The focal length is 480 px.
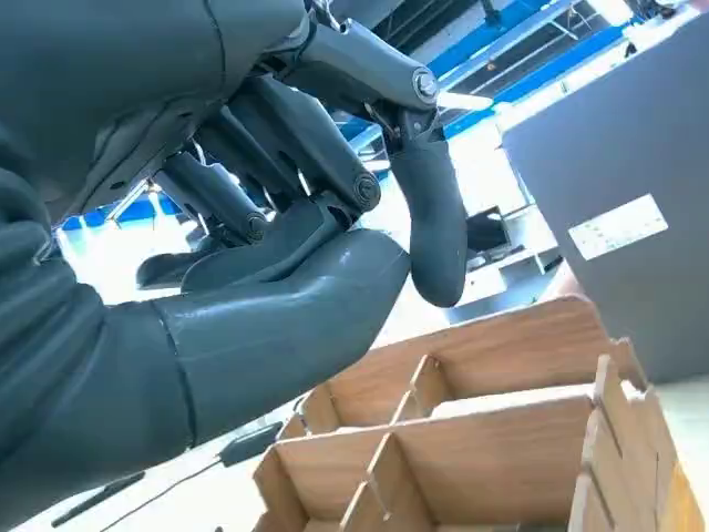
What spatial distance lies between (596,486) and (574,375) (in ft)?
0.272

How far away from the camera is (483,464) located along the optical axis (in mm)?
200

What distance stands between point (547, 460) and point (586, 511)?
51 mm

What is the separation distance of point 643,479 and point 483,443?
0.062m

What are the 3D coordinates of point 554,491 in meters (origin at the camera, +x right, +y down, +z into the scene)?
(0.081, 0.091, 0.183)

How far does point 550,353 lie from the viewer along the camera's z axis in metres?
0.220

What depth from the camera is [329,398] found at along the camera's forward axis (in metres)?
0.332

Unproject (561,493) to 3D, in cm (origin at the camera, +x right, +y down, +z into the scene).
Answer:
(8.3, 9.2, 18.2)

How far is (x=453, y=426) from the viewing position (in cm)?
20.4

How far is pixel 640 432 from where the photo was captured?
17.2 cm

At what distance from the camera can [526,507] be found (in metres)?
0.193

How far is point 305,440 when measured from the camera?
0.274 metres

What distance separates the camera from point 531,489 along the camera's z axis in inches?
7.45

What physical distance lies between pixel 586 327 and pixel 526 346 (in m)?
0.032

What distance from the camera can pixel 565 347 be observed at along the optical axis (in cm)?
21.4

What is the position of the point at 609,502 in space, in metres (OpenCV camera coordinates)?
(0.081, 0.076, 0.142)

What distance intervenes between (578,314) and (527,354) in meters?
0.035
